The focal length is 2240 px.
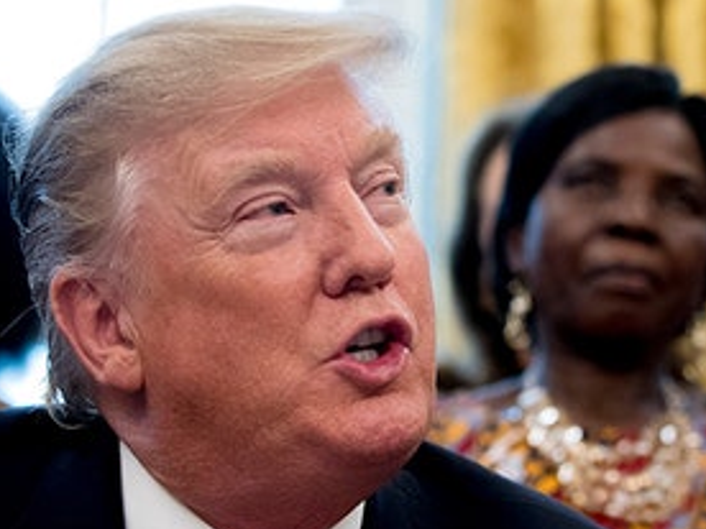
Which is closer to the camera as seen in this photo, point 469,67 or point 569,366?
point 569,366

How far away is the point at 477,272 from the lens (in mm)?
4136

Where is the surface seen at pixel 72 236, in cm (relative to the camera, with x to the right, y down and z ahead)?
(-25, -3, 206)

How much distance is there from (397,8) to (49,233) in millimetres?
2866

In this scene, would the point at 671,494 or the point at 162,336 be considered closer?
the point at 162,336

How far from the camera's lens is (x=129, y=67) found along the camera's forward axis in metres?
2.01

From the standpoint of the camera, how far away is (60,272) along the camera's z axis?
2066mm

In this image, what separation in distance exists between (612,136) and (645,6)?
4.48 ft

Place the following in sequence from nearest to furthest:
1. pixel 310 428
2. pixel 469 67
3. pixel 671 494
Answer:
pixel 310 428
pixel 671 494
pixel 469 67

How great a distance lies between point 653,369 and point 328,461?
1.46 metres

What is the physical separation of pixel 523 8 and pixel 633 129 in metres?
1.38

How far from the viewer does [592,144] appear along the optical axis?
3332 millimetres

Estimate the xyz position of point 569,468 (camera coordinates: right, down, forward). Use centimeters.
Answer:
(31, 29, 317)

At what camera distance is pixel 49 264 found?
210 centimetres

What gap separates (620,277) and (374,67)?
1202mm

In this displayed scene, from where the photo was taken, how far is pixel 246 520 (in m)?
1.99

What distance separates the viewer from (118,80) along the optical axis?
201 cm

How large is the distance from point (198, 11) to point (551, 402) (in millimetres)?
1346

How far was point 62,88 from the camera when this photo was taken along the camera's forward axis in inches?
81.7

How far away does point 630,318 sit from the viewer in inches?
126

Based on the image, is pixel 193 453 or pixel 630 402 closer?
pixel 193 453

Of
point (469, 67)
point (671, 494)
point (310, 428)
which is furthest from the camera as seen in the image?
point (469, 67)

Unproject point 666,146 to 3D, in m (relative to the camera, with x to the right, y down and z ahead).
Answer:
(0.47, -0.18, 3.34)
